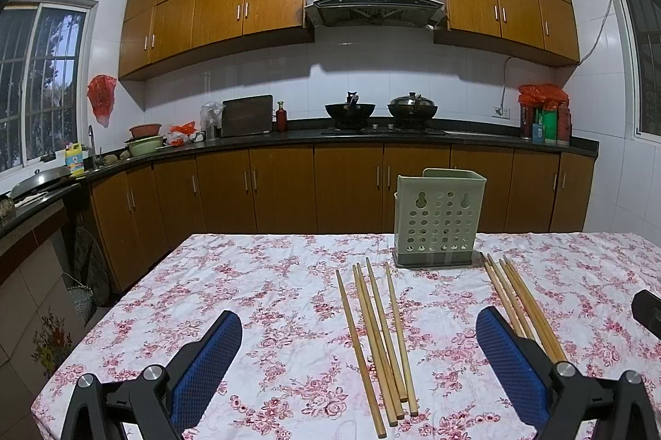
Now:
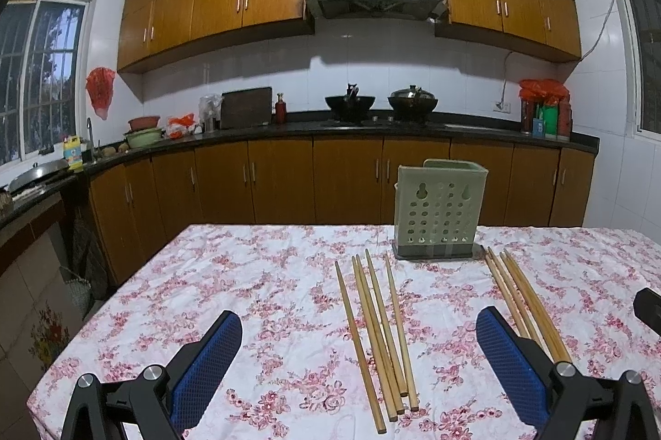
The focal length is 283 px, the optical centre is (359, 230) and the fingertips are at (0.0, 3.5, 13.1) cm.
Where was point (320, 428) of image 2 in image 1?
[322, 433]
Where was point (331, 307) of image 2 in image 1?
[332, 315]
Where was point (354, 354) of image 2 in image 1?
[355, 361]
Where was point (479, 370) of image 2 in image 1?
[478, 376]
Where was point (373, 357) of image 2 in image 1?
[374, 364]
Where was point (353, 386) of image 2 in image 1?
[354, 392]
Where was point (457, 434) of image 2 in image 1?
[456, 438]
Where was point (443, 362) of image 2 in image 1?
[442, 369]
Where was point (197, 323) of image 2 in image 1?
[201, 330]
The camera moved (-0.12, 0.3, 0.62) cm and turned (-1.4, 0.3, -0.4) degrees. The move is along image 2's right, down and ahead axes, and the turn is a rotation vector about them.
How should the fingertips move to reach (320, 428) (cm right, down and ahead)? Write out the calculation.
Match in image 1: (322, 433)
Lens distortion: too large to triangulate
Estimated depth ~ 17.6 cm
Right of the camera ~ -3.0 cm
Down from the camera ~ 15.2 cm
Offset = (right, down, depth) - fingertips = (-3.0, 15.2, 17.6) - (0.0, 3.5, 13.1) = (-3.0, 11.7, 4.5) cm
Between the fingers? no
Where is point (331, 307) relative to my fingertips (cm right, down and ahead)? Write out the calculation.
Match in image 1: (332, 315)
Lens distortion: small
Corrected for the turn = (332, 315) rotated by (1.4, -0.3, 0.4) degrees = (330, 307)
Disparity in x = 330 - 331 = -1 px, too small to triangulate
Estimated depth ~ 31.8 cm
Right of the camera ~ -3.3 cm
Down from the camera ~ 8.9 cm
Offset = (right, down, depth) - fingertips = (-3.3, 8.9, 31.8) - (0.0, 3.5, 13.1) = (-3.3, 5.4, 18.7) cm
Between the fingers? no
